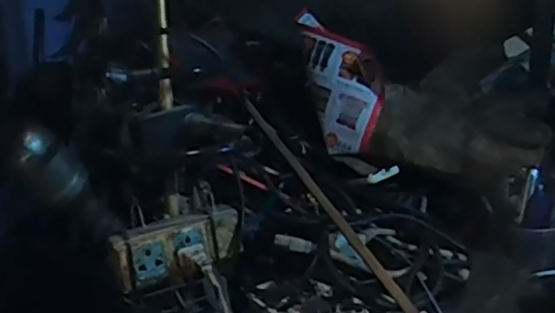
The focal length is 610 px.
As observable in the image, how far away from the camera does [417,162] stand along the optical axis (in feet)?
2.534

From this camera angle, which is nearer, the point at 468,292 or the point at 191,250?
the point at 191,250

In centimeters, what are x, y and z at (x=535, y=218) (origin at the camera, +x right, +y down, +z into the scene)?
(29.9, 7.2, 70.4)

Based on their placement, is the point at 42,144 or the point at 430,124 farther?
the point at 430,124

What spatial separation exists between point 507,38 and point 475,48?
1.74 inches

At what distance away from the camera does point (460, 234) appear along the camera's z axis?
742 millimetres

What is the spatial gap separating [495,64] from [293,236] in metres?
0.359

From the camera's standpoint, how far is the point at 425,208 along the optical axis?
31.24 inches

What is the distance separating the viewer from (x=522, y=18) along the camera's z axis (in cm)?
77.1

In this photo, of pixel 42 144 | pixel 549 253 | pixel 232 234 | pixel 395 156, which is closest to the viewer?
pixel 42 144

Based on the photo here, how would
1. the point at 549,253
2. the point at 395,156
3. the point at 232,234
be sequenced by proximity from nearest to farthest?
the point at 232,234
the point at 549,253
the point at 395,156

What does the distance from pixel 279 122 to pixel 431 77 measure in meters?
0.218

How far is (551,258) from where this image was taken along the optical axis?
0.693m

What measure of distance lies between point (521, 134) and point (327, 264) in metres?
0.292

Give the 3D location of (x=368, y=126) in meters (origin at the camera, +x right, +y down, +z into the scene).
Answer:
(0.118, -0.039, 0.793)

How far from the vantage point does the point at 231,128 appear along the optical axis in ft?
1.853

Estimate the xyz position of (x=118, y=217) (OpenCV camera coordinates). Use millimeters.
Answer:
(-164, 63, 631)

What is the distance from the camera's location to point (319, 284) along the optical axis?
0.678 meters

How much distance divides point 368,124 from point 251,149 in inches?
11.11

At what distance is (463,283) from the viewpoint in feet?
2.254

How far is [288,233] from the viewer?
0.688 meters

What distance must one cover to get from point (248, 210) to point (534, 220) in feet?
1.087
